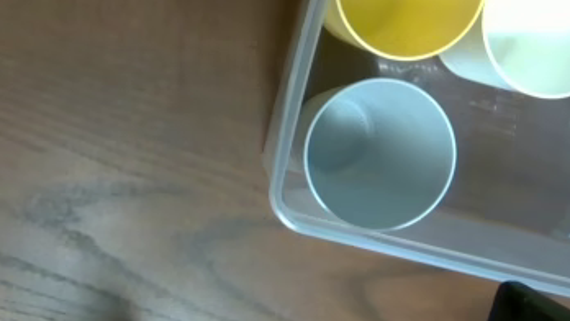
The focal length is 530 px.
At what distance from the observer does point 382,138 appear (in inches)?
13.62

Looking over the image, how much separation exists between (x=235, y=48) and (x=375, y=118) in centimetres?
9.9

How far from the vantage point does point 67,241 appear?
0.329 m

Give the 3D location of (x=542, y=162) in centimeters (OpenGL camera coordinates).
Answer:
(17.4, -0.1, -38.4)

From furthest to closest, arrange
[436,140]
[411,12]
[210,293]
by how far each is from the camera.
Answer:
1. [210,293]
2. [411,12]
3. [436,140]

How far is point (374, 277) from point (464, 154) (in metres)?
0.103

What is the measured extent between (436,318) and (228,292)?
0.147 metres

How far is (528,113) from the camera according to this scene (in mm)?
375

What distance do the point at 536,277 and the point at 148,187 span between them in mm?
222

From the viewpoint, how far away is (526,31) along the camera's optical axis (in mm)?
287

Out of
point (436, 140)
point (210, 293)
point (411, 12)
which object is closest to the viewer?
point (436, 140)

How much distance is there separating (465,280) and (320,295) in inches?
4.06

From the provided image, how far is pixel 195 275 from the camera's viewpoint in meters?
0.350

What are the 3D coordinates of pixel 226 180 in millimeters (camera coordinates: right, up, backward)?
(-38, -13, -344)

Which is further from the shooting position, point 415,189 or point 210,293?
point 210,293

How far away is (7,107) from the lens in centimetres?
30.8

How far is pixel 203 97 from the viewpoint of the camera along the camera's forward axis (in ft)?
1.088

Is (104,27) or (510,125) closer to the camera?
(104,27)

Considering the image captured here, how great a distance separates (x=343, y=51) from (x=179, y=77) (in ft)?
0.346

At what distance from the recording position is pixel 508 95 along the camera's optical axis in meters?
0.371

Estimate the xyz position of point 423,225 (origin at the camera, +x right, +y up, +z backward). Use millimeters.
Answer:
(90, -42, -369)

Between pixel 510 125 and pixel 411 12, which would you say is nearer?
pixel 411 12

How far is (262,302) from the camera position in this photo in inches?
14.27
